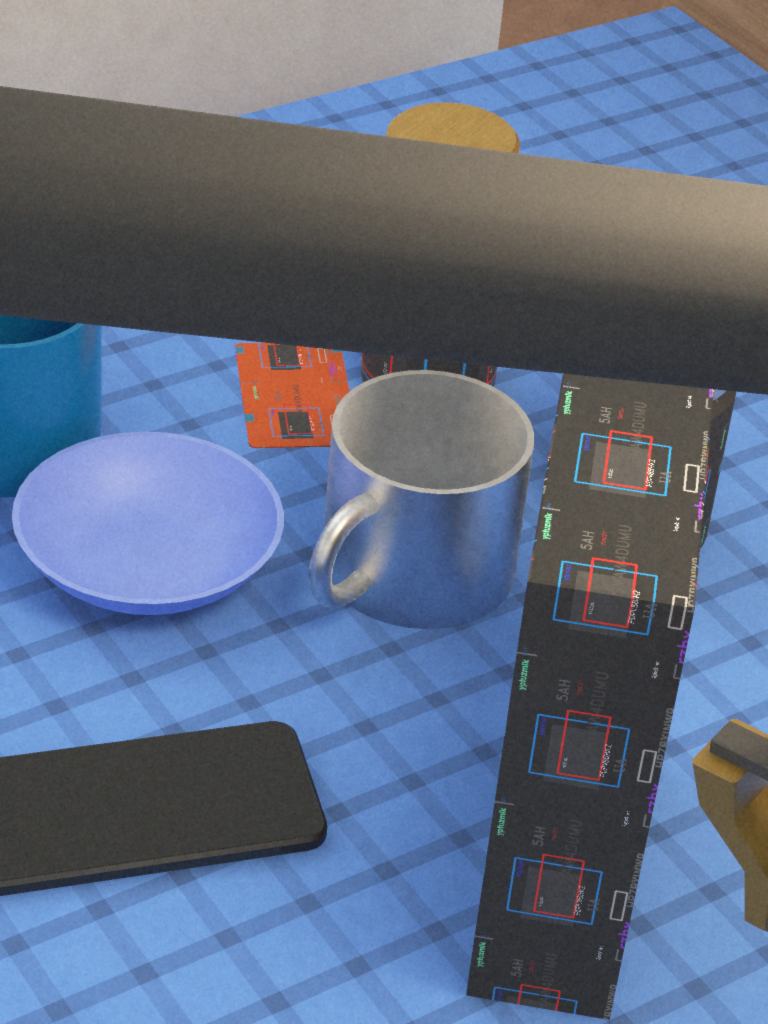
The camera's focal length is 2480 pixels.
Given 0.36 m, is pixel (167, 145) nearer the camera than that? no
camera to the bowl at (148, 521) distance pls 1.141 m
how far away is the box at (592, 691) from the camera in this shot 0.837 m
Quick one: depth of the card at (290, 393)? 1.231 m
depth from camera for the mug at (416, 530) 1.068 m
